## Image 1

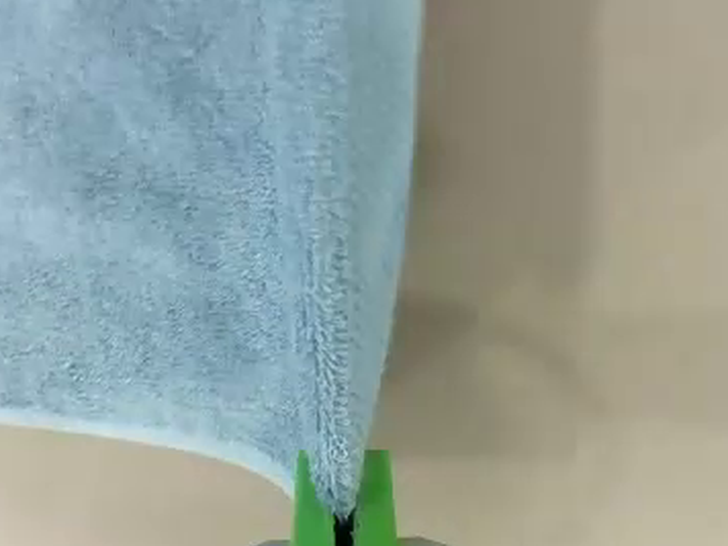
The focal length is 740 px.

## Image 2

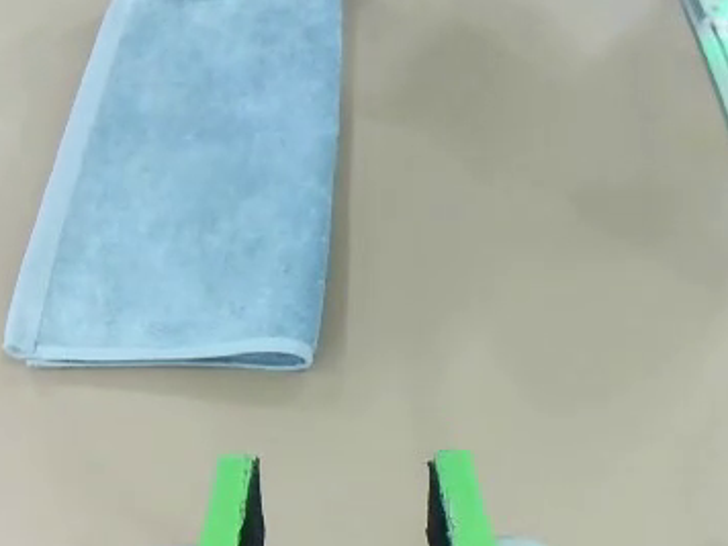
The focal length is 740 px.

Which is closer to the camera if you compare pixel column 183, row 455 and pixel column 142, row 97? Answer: Pixel column 183, row 455.
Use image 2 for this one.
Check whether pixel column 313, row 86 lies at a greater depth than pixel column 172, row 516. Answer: Yep.
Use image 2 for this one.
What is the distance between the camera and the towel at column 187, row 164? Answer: 0.447m.
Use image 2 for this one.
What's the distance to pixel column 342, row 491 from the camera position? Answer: 0.354m.
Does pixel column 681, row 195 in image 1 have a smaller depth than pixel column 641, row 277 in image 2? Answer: Yep.
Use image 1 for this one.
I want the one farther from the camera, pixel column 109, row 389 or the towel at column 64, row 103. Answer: Pixel column 109, row 389.
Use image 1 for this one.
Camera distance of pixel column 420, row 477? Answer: 0.204m.
